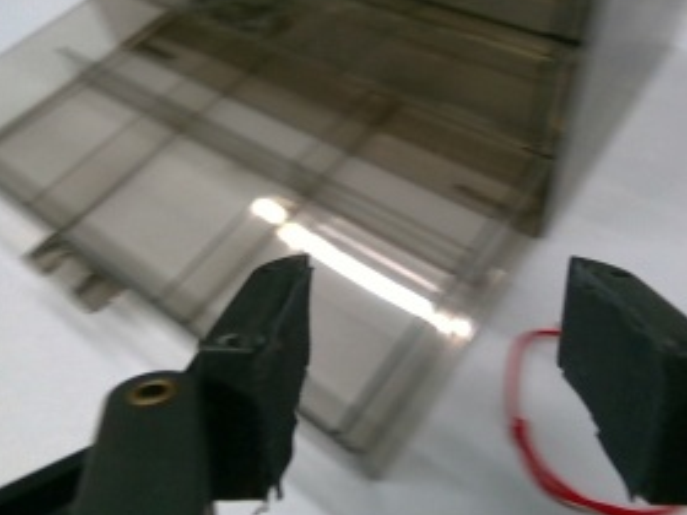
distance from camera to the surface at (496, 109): 14.7 cm
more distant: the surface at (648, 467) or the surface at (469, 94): the surface at (469, 94)
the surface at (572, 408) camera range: 14.0 cm
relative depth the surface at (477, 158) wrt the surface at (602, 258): 3.1 cm
